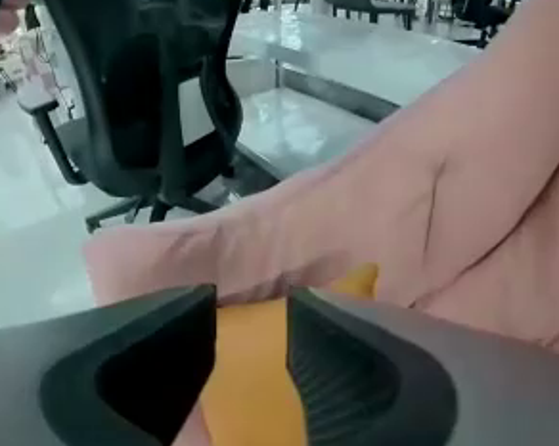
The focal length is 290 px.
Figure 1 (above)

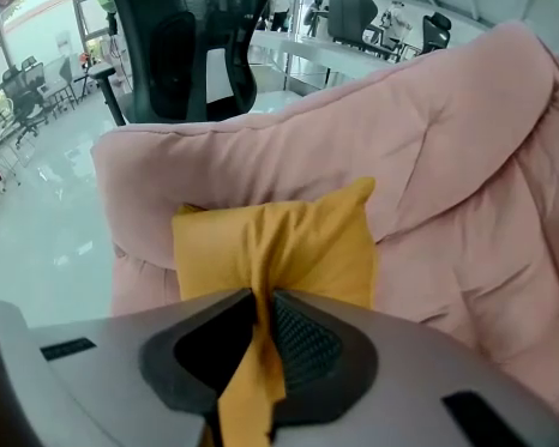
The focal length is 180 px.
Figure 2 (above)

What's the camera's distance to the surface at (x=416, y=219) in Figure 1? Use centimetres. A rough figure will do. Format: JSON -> {"value_cm": 31}
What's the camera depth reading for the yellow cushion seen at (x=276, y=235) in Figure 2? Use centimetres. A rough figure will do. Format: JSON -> {"value_cm": 12}
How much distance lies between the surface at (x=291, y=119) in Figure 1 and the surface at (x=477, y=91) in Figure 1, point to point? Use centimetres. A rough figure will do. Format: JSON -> {"value_cm": 119}
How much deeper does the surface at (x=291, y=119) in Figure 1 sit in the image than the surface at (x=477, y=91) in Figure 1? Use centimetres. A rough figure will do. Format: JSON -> {"value_cm": 112}
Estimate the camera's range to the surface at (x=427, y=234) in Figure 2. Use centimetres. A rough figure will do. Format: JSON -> {"value_cm": 21}
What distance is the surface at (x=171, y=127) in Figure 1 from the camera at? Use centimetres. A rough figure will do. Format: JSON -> {"value_cm": 59}
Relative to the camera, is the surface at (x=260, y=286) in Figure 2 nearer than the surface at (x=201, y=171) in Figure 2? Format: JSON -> {"value": true}
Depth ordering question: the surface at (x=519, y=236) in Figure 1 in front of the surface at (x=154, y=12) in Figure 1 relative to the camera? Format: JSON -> {"value": true}
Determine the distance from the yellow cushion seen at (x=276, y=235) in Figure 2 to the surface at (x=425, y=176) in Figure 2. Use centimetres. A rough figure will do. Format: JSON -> {"value_cm": 20}
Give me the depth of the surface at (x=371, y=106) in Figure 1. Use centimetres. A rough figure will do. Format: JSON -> {"value_cm": 132}
